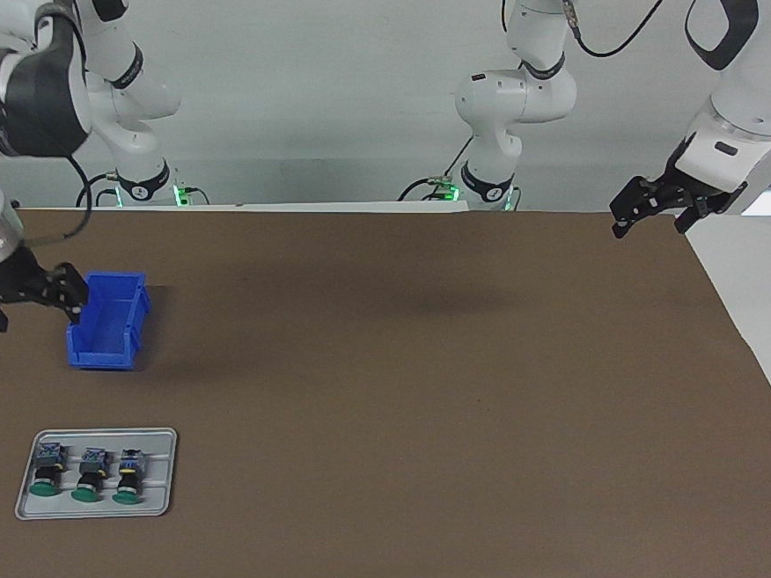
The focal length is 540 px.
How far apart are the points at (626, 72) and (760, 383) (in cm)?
110.7
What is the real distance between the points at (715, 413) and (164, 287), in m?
1.059
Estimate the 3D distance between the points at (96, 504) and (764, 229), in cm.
152.6
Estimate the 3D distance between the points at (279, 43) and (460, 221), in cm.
77.8
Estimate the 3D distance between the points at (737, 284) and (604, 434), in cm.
52.6
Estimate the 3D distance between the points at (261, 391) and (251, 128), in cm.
110.2
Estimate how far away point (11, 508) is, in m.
0.844
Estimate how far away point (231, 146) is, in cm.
183.3
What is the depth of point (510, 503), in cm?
86.5
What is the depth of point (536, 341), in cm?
104.2
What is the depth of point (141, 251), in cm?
117.2
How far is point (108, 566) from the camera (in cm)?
80.3
